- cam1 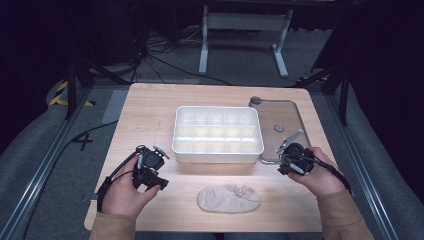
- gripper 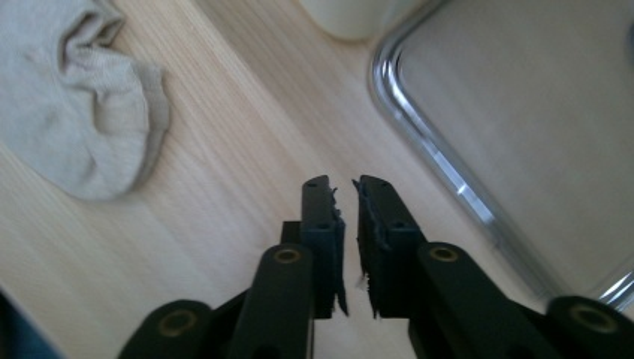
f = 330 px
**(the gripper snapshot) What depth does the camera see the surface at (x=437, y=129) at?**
191 millimetres

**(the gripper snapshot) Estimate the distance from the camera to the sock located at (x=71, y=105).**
163 millimetres

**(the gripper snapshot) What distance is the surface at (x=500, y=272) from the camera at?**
197 millimetres

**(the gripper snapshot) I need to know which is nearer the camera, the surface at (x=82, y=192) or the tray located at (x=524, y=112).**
The surface at (x=82, y=192)

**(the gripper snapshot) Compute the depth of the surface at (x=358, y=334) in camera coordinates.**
189 millimetres

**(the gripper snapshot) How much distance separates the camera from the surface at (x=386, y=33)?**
186 millimetres

